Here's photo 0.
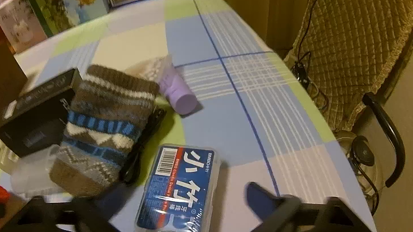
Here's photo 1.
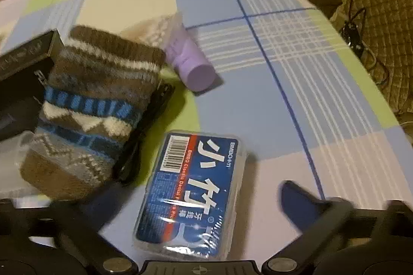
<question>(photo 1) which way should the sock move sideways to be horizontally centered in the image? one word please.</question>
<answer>Right</answer>
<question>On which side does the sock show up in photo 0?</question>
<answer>Left</answer>
